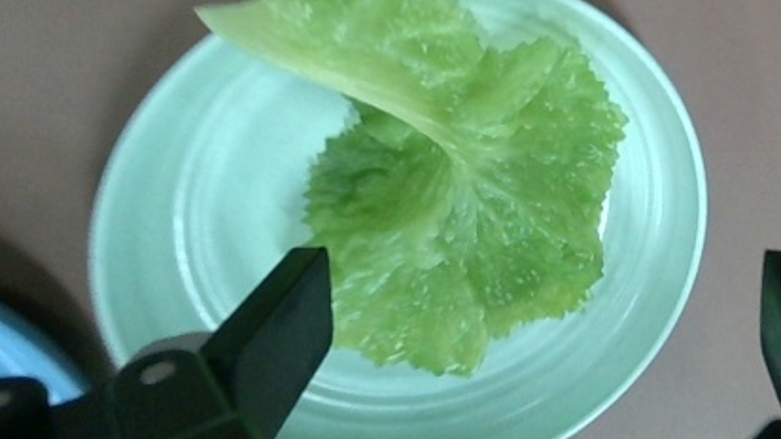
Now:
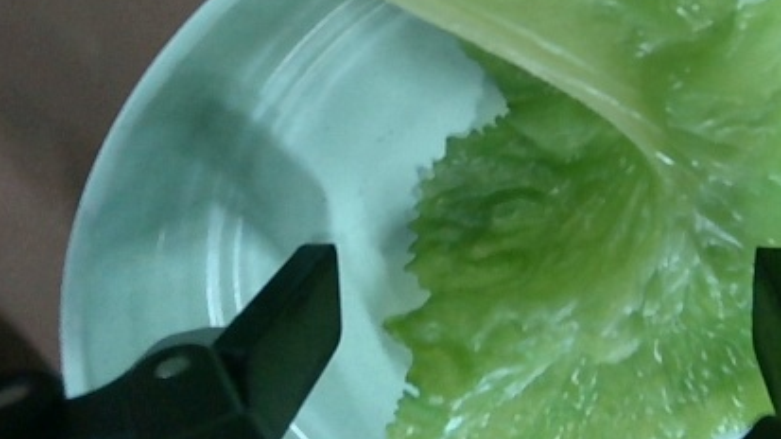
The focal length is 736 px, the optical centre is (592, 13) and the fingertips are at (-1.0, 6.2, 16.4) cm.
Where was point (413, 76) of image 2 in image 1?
[303, 102]
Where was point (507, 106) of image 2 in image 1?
[360, 118]
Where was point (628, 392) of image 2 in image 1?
[447, 293]
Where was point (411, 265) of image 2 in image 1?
[306, 219]
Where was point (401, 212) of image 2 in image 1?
[298, 186]
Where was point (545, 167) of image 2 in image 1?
[388, 154]
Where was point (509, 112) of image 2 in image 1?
[361, 121]
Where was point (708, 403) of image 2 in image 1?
[512, 306]
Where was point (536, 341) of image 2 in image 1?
[378, 256]
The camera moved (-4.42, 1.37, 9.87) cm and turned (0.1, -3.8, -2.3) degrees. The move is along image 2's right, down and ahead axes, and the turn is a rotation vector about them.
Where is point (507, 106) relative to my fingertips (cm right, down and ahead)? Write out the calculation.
Match in image 1: (360, 118)
Lens distortion: small
Without the rotation = (360, 118) rotated by (-0.1, 3.8, 2.3) degrees = (409, 109)
Parallax in x = 409 − 507 = -98 px
Pixels from centre = 409 − 592 = -183 px
Depth = (focal length × move right − pixels from centre × move ahead) / parallax = (736 × (-4.42) − (-183) × 9.87) / (-98) = (-3253.12 − (-1806.21)) / (-98) = -1446.91 / (-98) = 14.8 cm
Right of the camera = (x − centre x) × depth / focal length = (507 − 592) × 14.8 / 736 = -1.7 cm
Down from the camera = (y − centre y) × depth / focal length = (106 − 13) × 14.8 / 736 = 1.9 cm
Offset = (right, down, depth) − fingertips = (-1.7, 1.9, 14.8) − (-1.0, 6.2, 16.4) = (-0.7, -4.3, -1.6) cm
Between the fingers? no
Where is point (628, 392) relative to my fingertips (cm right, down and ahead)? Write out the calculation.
Match in image 1: (447, 293)
Lens distortion: small
Without the rotation = (447, 293) rotated by (-0.1, 3.8, 2.3) degrees = (486, 286)
Parallax in x = 486 − 628 = -142 px
Pixels from centre = 486 − 592 = -106 px
Depth = (focal length × move right − pixels from centre × move ahead) / parallax = (736 × (-4.42) − (-106) × 9.87) / (-142) = (-3253.12 − (-1046.22)) / (-142) = -2206.9 / (-142) = 15.5 cm
Right of the camera = (x − centre x) × depth / focal length = (628 − 592) × 15.5 / 736 = 0.8 cm
Down from the camera = (y − centre y) × depth / focal length = (392 − 13) × 15.5 / 736 = 8.0 cm
Offset = (right, down, depth) − fingertips = (0.8, 8.0, 15.5) − (-1.0, 6.2, 16.4) = (1.8, 1.8, -0.9) cm
Between the fingers? maybe
